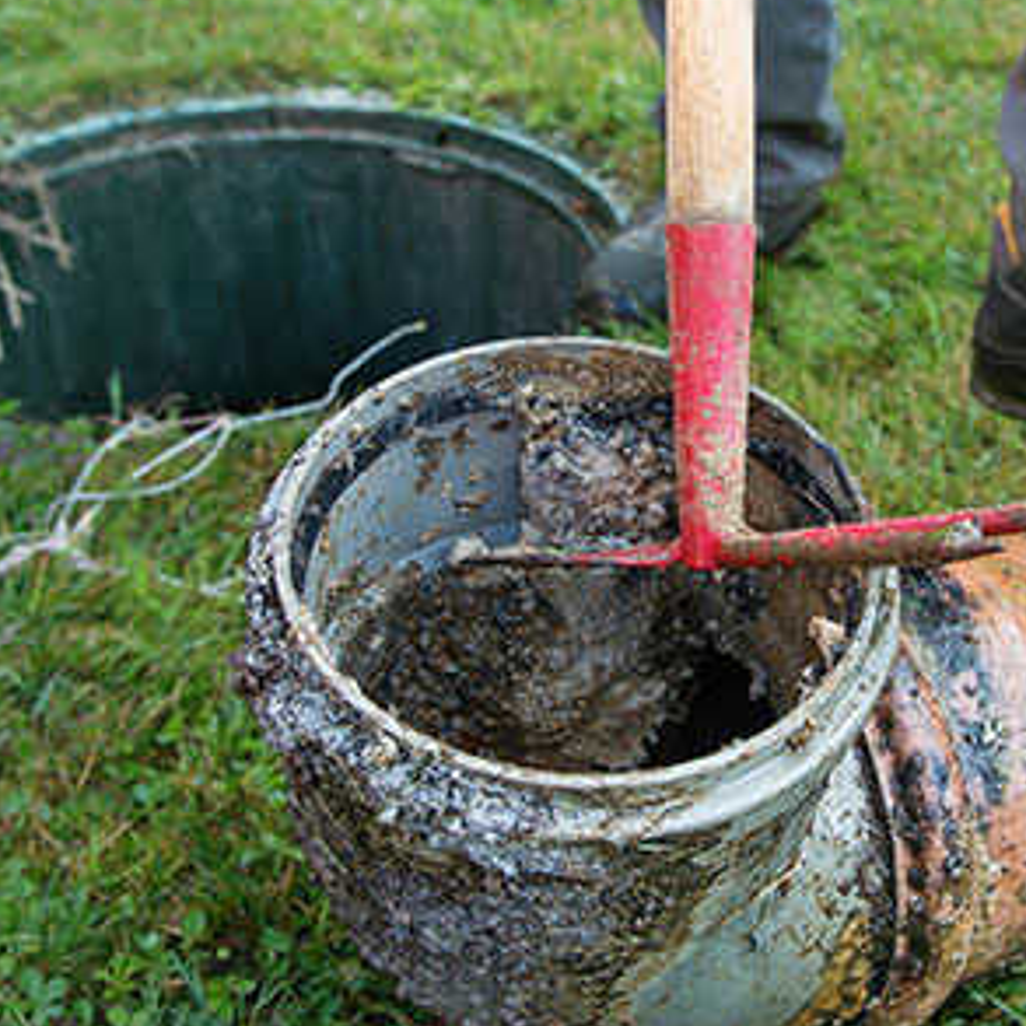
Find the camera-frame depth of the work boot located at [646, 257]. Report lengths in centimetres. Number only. 101
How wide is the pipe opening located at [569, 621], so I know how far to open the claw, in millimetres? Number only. 174
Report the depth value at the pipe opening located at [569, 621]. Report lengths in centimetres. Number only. 71
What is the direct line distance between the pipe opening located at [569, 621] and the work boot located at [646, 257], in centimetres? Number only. 34
